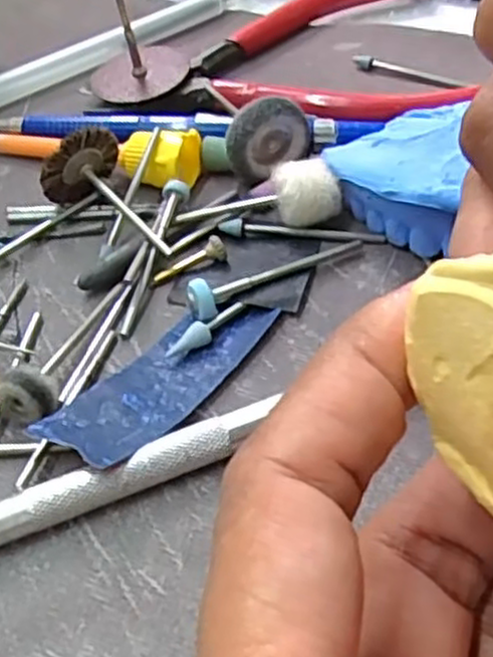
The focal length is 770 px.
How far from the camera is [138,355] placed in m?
0.179

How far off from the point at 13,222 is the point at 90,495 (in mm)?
92

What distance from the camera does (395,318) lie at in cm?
10.7

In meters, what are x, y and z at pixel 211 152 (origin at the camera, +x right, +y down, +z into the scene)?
(-0.010, -0.051, 0.217)

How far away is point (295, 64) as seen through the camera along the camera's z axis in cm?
25.8

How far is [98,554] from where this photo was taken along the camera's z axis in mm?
148

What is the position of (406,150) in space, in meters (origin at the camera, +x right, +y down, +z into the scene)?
(0.039, -0.044, 0.190)

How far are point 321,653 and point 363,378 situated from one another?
3.3 centimetres

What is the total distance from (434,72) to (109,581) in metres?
0.185

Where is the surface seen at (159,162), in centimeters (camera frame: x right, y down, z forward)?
(-2.4, -4.5, 20.4)

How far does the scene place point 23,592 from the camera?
144mm

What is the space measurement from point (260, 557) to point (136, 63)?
0.611 feet

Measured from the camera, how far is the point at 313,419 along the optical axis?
10.1cm

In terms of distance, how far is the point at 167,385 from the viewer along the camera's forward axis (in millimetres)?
169

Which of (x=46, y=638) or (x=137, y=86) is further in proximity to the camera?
(x=137, y=86)

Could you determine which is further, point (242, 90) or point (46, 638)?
point (242, 90)

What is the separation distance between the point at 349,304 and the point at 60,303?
0.071 metres

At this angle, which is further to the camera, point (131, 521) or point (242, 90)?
point (242, 90)

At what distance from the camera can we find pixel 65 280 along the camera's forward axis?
19.5cm

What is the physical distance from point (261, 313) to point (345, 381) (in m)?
0.081

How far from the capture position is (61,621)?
0.140m
